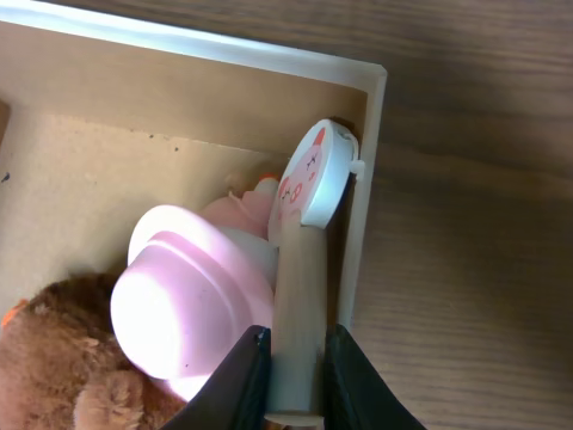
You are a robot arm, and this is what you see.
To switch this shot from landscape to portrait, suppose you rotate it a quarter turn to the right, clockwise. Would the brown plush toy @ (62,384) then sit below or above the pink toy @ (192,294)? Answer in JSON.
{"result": "above"}
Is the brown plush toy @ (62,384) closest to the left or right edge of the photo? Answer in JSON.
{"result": "left"}
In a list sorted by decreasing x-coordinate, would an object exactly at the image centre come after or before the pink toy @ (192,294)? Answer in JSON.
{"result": "before"}
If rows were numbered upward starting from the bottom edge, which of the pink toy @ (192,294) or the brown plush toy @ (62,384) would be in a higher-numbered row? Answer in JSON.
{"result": "the pink toy"}
